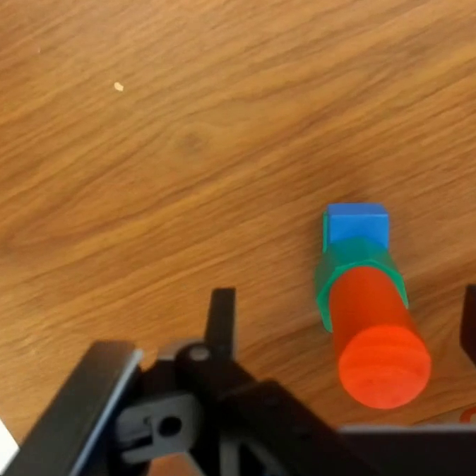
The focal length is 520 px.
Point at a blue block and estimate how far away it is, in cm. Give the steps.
Pixel: (353, 219)
Opposite edges: (323, 227), (389, 226)
Size in pixels = sqrt((389 - 323)^2 + (227 - 226)^2) = 66 px
Physical size: about 3.2 cm
Distance from the camera = focal length * physical size / size in pixels = 520 * 3.2 / 66 = 25.2 cm
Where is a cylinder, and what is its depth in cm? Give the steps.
Pixel: (381, 350)
Opposite edges: (336, 355), (412, 319)
Size in pixels = sqrt((412 - 336)^2 + (355 - 319)^2) = 84 px
Physical size: about 3.0 cm
Distance from the camera = focal length * physical size / size in pixels = 520 * 3.0 / 84 = 18.6 cm
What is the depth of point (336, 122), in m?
0.29
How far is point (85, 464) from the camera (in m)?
0.09
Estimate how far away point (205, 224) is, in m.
0.31
